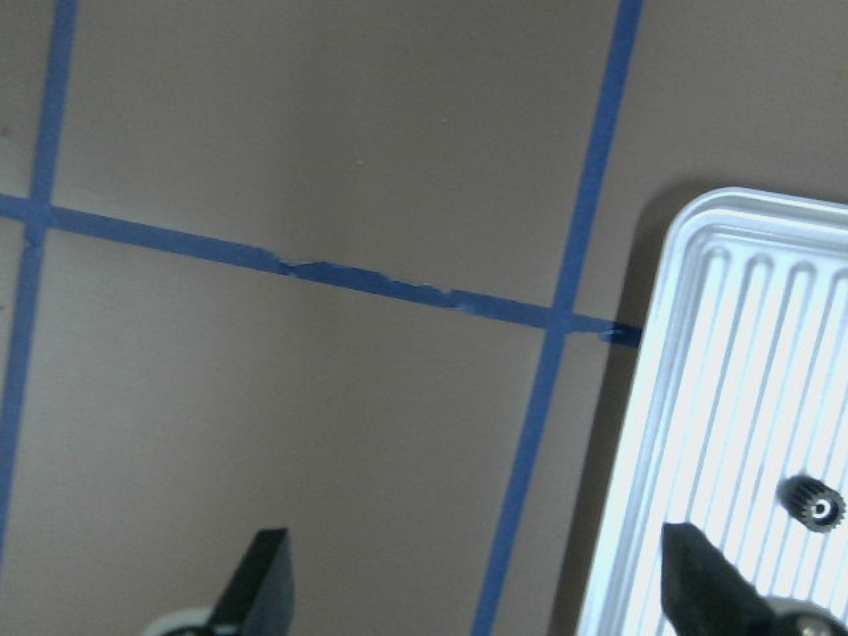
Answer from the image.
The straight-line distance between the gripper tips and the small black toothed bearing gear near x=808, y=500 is 20.4 centimeters.
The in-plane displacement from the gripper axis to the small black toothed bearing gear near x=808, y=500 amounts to 16.2 centimeters to the right and 3.9 centimeters down.
